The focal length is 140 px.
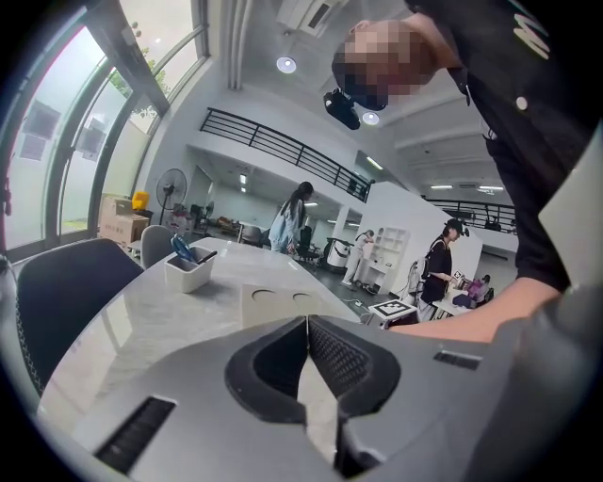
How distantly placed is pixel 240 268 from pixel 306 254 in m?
3.324

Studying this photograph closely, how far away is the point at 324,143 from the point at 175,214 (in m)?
5.033

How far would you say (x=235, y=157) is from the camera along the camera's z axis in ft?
10.676

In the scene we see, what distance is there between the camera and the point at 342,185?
16.677ft

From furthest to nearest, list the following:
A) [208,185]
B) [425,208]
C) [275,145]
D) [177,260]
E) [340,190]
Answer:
1. [208,185]
2. [340,190]
3. [275,145]
4. [425,208]
5. [177,260]

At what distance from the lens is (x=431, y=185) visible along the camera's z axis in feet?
20.901

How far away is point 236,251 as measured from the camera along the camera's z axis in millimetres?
826

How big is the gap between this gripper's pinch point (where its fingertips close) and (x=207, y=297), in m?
0.348

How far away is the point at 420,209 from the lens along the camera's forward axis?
3282mm

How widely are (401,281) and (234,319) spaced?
4267 millimetres

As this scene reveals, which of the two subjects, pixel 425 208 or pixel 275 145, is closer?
pixel 425 208

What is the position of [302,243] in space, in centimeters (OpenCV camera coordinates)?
(-7.4, -0.4, 392.0)

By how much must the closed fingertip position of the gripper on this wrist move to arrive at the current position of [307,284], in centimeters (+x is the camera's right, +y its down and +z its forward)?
(0.2, 14.6, 56.2)

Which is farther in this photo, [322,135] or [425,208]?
[322,135]

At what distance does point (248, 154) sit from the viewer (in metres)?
3.374

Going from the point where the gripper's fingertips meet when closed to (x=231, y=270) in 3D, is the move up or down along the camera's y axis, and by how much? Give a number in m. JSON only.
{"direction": "down", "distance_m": 0.058}

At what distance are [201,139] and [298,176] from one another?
293.3 centimetres

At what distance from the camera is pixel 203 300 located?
11.79 inches

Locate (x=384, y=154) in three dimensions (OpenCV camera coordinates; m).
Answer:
(3.501, -3.935, 5.236)

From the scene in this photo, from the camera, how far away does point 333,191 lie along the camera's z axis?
4593 millimetres

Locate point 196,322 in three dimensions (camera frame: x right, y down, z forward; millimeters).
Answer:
(-222, 161, 226)

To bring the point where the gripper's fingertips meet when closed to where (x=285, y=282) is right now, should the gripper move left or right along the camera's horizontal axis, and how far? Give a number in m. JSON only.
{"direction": "left", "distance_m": 0.095}

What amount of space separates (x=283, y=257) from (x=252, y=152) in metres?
3.736

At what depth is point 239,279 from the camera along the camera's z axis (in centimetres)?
49.4

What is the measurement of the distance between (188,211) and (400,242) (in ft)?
24.037

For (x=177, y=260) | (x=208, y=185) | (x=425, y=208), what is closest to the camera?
(x=177, y=260)

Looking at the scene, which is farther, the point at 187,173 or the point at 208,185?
the point at 208,185
